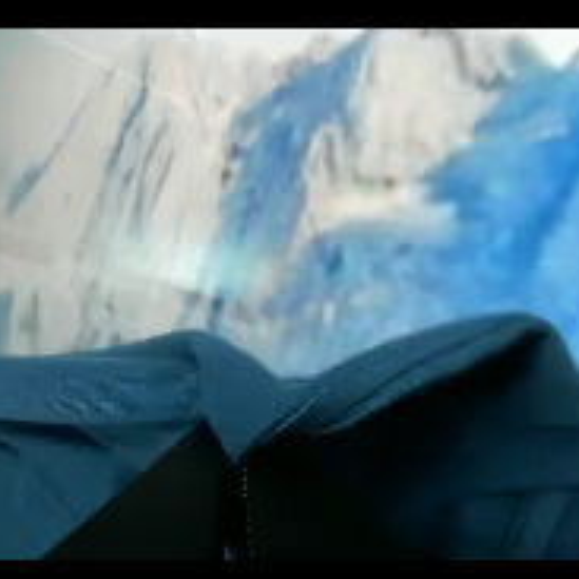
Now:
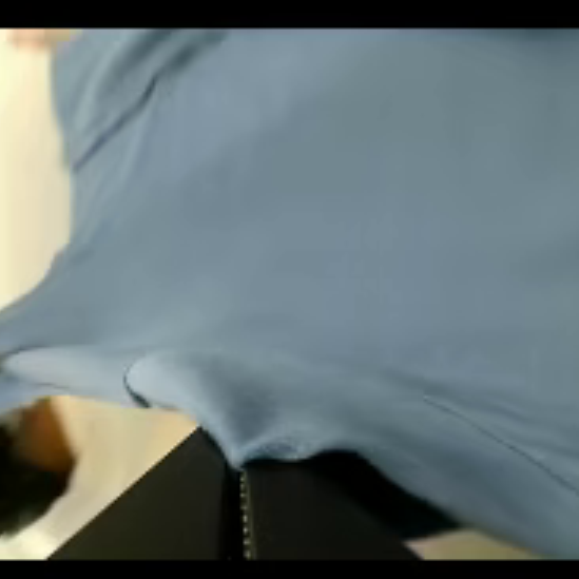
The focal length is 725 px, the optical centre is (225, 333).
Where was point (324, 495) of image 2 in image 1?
on the gripper
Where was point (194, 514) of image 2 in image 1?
on the gripper
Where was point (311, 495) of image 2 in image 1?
on the gripper
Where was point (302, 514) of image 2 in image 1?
on the gripper
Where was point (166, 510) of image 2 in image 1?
on the gripper
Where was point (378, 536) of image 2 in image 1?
on the gripper
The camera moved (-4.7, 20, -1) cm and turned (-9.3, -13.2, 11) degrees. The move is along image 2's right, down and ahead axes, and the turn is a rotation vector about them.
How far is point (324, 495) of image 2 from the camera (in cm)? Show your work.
Match in image 1: it moves with the camera, so can't triangulate
Depth by eye ≈ 14.5 cm
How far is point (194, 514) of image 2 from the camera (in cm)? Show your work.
Match in image 1: it moves with the camera, so can't triangulate
Depth by eye ≈ 13.6 cm
